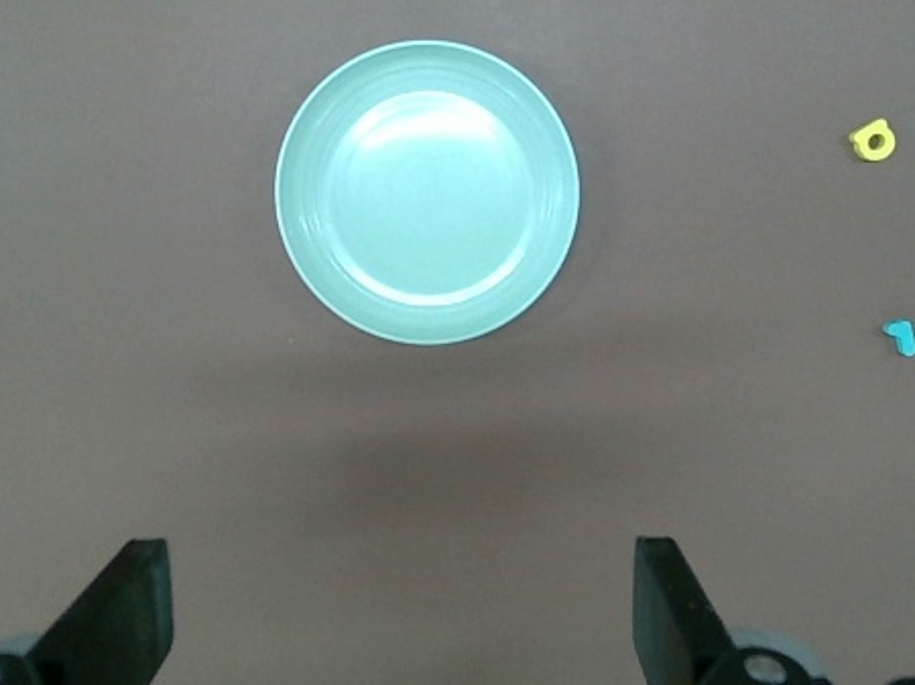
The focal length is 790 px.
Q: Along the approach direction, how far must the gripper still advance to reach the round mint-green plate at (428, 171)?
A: 37.3 centimetres
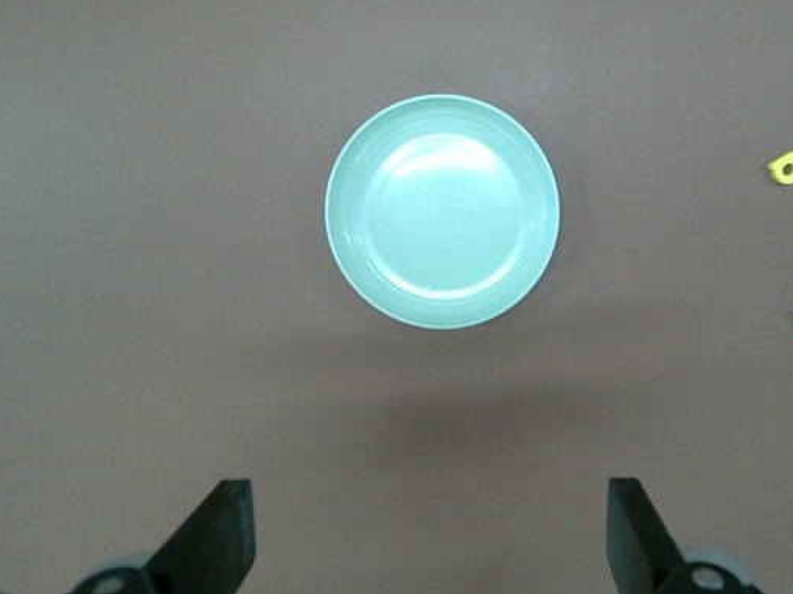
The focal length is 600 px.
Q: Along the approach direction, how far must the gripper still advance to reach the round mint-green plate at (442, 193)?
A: 36.9 centimetres
